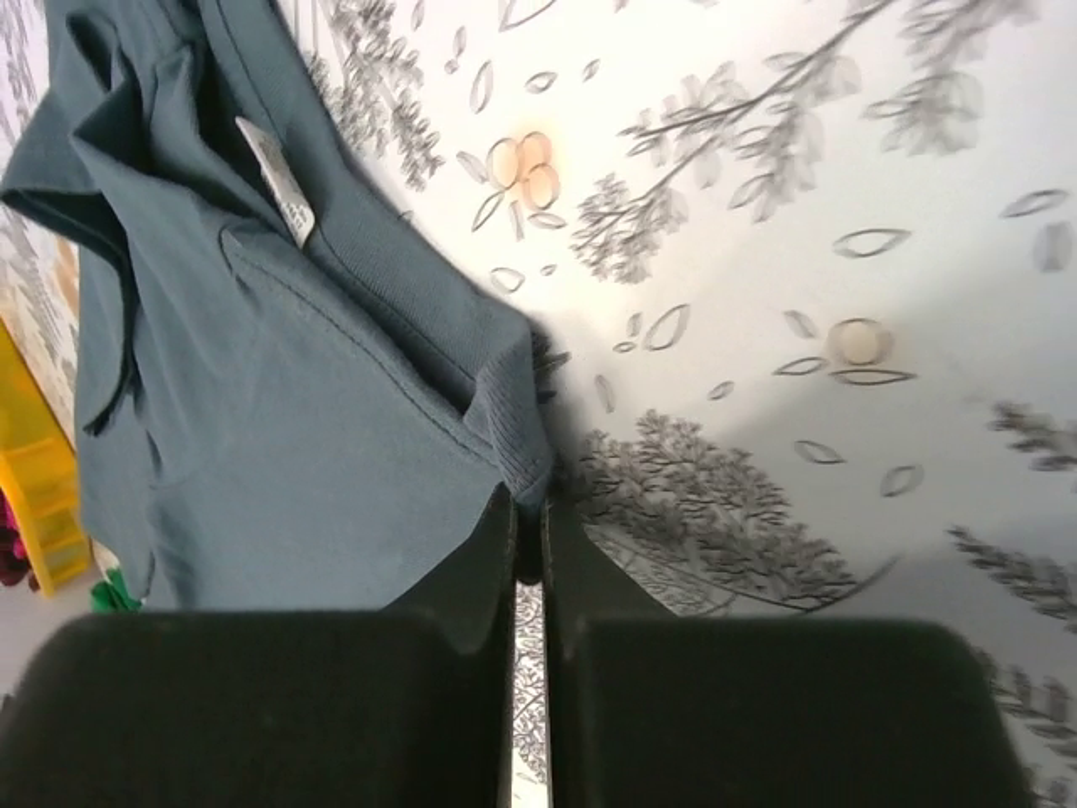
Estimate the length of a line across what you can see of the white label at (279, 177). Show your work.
True span ≈ 3.1 cm
Edges: (253, 125), (309, 236)
Span in pixels = √((309 - 253)² + (236 - 125)²) = 124 px
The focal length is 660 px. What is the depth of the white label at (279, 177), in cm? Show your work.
Distance from the camera = focal length · true span / span in pixels = 660 · 3.1 / 124 = 16.5 cm
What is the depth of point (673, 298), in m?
0.111
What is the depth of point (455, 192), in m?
0.138
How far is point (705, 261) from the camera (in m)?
0.105
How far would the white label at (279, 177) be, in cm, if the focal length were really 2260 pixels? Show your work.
Distance from the camera = focal length · true span / span in pixels = 2260 · 3.1 / 124 = 56.5 cm
